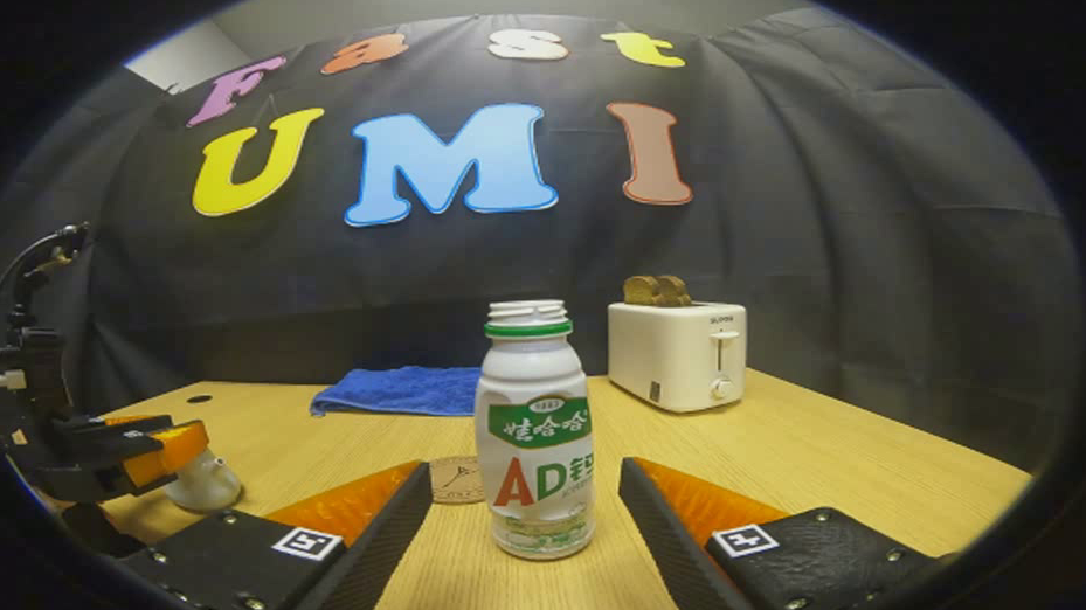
the bottle @ x=534, y=443 aperture needed (millimeters): 55
farthest of the bottle @ x=534, y=443 and the cloth @ x=420, y=390: cloth
